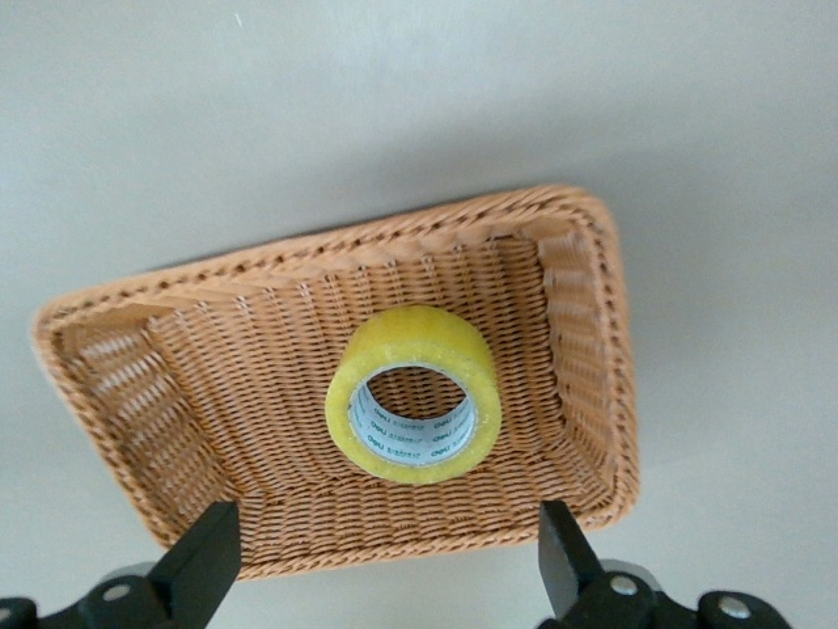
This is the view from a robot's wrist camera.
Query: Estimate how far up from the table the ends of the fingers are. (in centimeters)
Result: About 19.4 cm.
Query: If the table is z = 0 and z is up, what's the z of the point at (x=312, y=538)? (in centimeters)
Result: About 4.3 cm.
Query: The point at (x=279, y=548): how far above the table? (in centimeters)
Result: About 4.6 cm.
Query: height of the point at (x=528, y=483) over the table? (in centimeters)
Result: About 2.8 cm.
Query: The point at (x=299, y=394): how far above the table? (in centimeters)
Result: About 0.0 cm.
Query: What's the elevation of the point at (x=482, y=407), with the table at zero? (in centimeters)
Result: About 6.9 cm.
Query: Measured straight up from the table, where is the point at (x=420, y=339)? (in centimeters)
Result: About 5.9 cm.
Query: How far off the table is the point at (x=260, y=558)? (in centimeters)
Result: About 5.1 cm.
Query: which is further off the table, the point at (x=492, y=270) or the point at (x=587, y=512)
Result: The point at (x=587, y=512).
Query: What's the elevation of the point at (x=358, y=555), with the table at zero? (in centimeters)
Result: About 5.8 cm.
